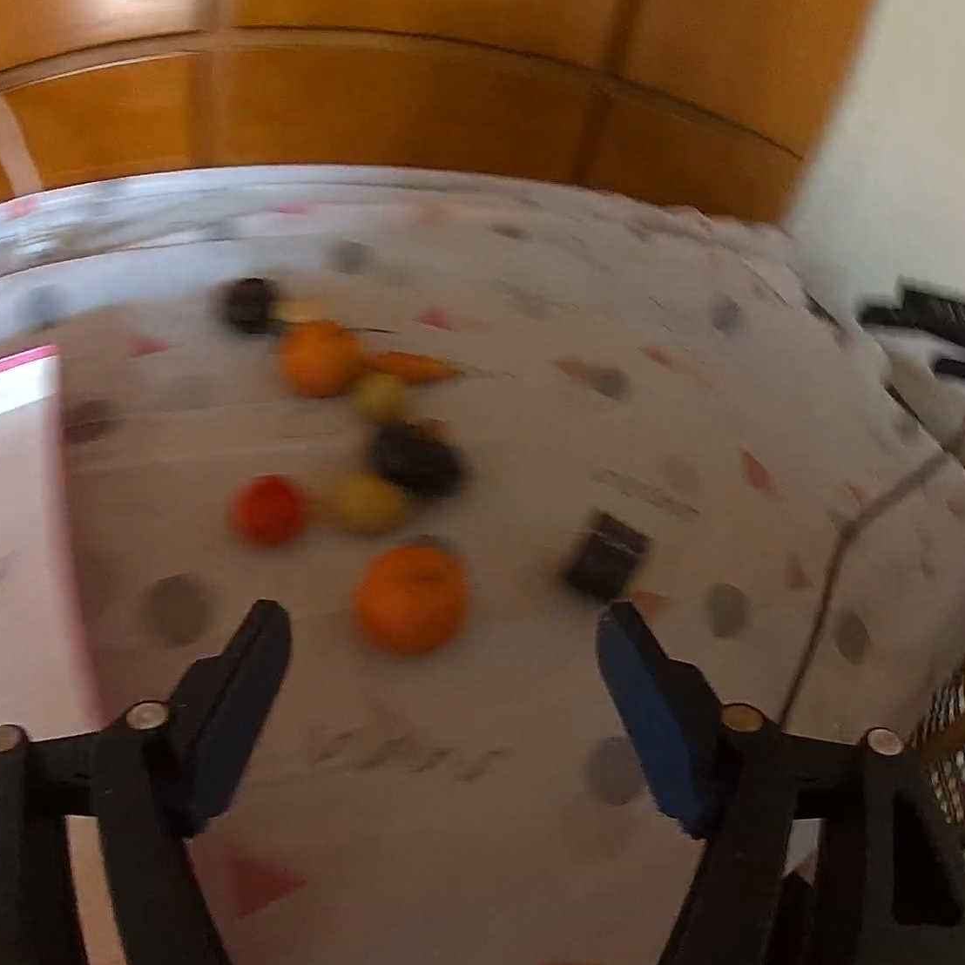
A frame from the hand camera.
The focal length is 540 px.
width of the orange at [409, 598]?
(a) 1.8 inches (b) 3.3 inches
Answer: (a) 1.8 inches
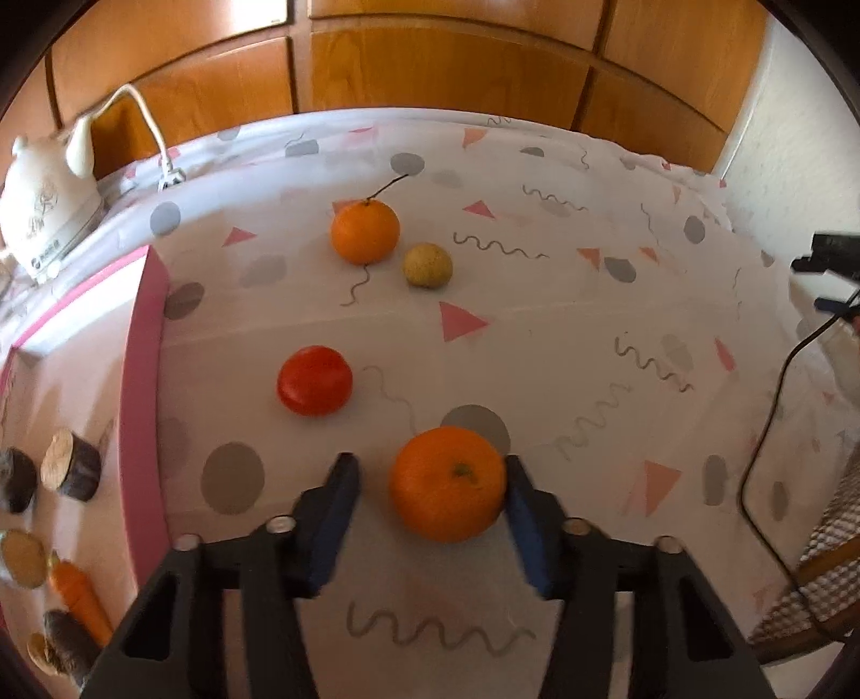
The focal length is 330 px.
width of the small yellow-green fruit at [427, 265]?
(a) 2.0 inches (b) 3.5 inches (c) 1.1 inches
Answer: (c) 1.1 inches
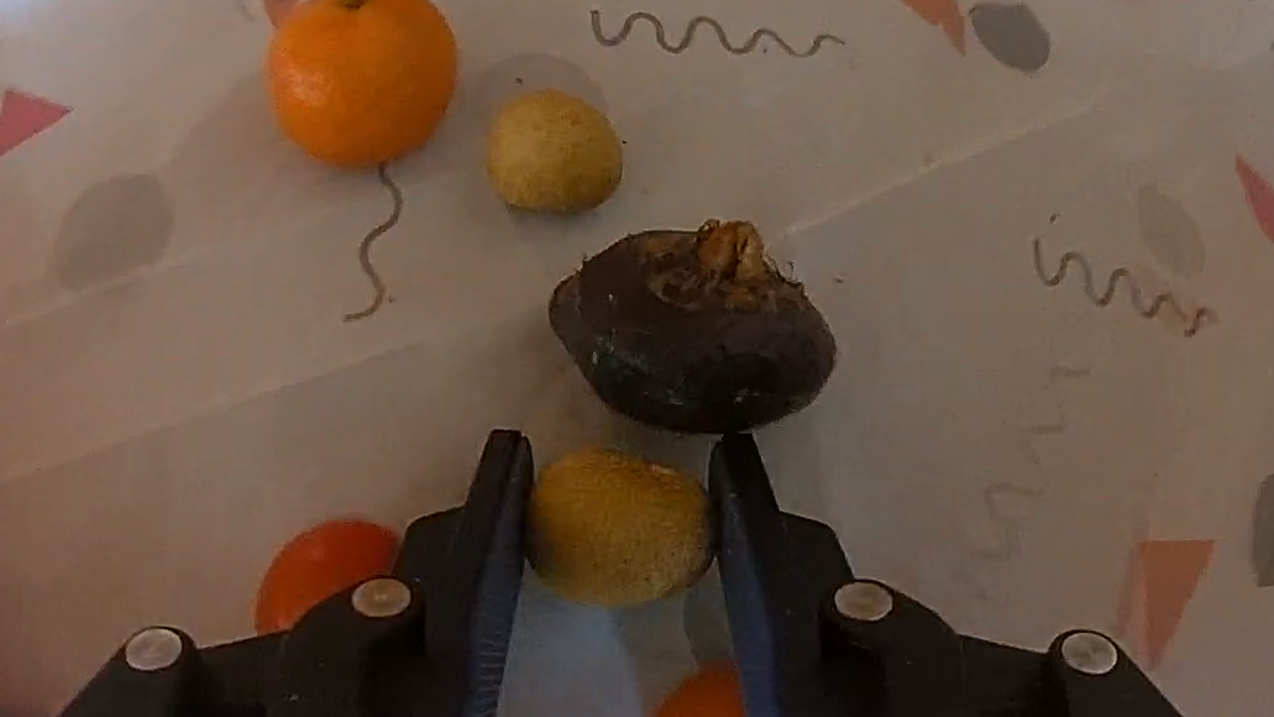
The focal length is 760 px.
width of the pale yellow round fruit at [556, 151]?
(a) 2.4 inches (b) 0.5 inches (c) 1.1 inches (d) 0.2 inches
Answer: (c) 1.1 inches
